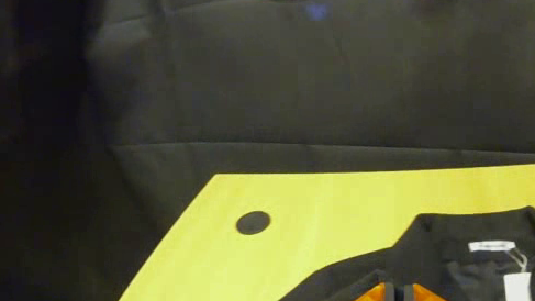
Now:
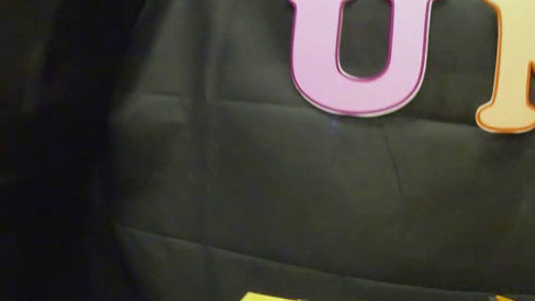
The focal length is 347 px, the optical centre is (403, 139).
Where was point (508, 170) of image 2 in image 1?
[442, 22]
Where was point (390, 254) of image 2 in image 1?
[343, 117]
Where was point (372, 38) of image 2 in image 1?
out of view
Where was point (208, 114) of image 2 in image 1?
[169, 27]
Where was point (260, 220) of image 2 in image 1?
[229, 106]
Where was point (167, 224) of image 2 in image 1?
[156, 132]
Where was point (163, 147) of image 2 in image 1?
[139, 66]
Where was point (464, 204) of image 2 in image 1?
[401, 60]
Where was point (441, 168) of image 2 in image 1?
[372, 28]
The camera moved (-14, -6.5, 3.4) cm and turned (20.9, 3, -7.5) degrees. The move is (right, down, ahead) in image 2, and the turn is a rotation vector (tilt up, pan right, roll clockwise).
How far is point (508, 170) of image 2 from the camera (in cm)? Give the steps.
In image 1: (442, 22)
Lens distortion: too large to triangulate
Depth by eye ≈ 59.5 cm
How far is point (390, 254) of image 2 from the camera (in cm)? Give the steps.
In image 1: (343, 117)
Lens distortion: too large to triangulate
Depth by eye ≈ 61.9 cm
